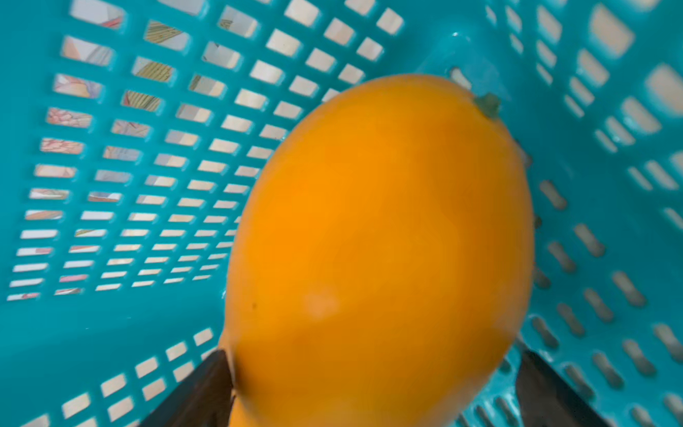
Can you tell how far the spot at (554, 332) is from the camera?
Answer: 104mm.
Is the spot at (269, 424) or the spot at (383, 31) the nearer one?
Answer: The spot at (269, 424).
Depth of the spot at (289, 274) from the viewer?
Answer: 79mm.
Along the viewing direction, how far away is the spot at (64, 95)?
Answer: 100mm.
depth from camera for the spot at (244, 256)
Answer: 90mm.
How much distance separates the camera from the spot at (55, 242)?
Answer: 142mm.
In three-dimensional space, how far apart are the spot at (289, 274) and the spot at (554, 332)?
Answer: 84mm.
